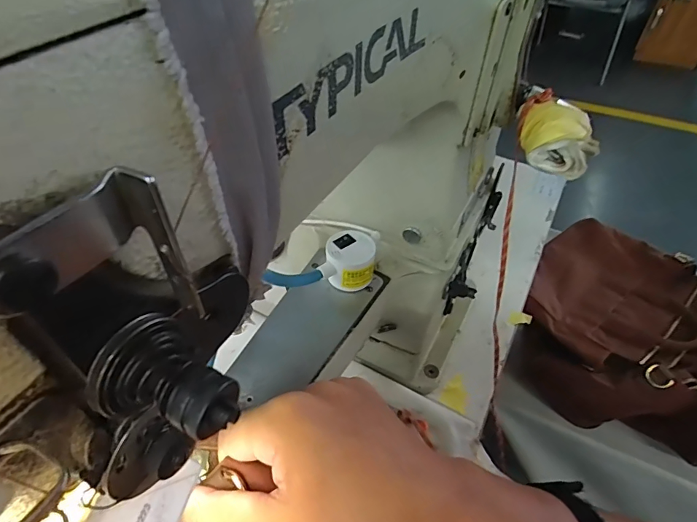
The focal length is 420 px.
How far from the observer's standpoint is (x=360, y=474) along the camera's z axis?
17.5cm

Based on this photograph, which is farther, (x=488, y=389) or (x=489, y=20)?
(x=488, y=389)

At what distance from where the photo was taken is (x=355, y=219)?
35.4 cm

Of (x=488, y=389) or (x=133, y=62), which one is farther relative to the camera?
(x=488, y=389)

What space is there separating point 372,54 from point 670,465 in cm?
70.2

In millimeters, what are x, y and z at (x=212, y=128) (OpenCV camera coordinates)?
(-30, -29, 93)

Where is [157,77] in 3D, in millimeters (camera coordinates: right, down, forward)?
(-36, -34, 79)

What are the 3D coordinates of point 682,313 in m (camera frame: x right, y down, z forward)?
(0.496, 0.077, 0.625)

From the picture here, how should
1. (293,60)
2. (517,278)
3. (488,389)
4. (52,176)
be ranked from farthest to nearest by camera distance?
(517,278), (488,389), (293,60), (52,176)

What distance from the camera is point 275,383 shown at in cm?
26.5

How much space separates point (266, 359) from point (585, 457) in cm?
59.4

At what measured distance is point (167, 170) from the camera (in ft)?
0.28

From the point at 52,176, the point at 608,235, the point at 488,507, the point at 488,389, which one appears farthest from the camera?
the point at 608,235

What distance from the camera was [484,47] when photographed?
219mm

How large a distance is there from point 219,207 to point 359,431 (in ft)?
0.41

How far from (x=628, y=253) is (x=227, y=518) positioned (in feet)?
2.56

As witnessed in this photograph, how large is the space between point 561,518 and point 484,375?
0.721ft

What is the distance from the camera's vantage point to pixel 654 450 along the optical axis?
0.59 m

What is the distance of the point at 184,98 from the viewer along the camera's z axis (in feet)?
0.28

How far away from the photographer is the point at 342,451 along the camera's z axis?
0.584ft

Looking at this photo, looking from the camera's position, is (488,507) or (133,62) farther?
(488,507)

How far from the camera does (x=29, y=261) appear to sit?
62mm

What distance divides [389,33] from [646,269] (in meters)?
0.74
